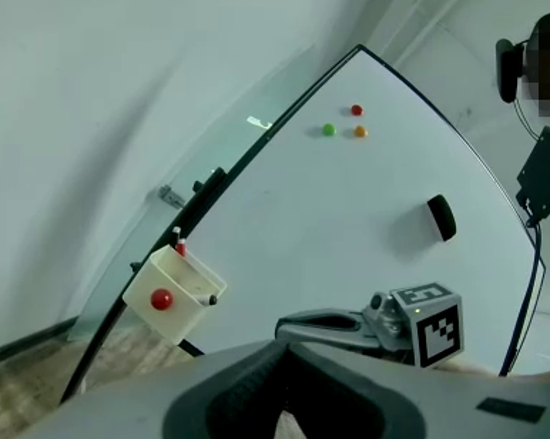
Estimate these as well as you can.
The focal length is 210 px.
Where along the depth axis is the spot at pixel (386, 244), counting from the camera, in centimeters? 43.0 cm
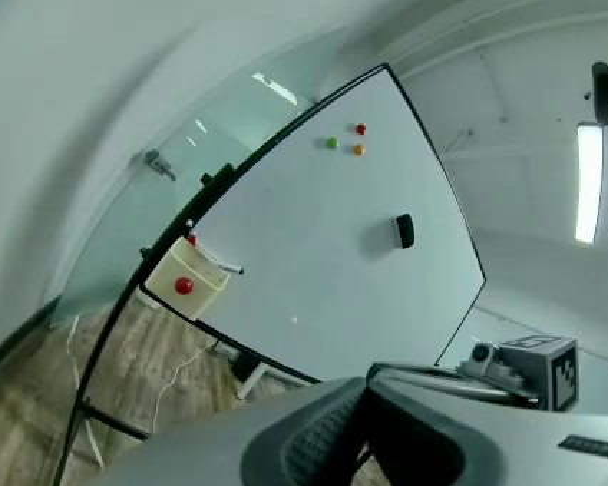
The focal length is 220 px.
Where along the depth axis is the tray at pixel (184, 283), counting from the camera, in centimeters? 35.9 cm
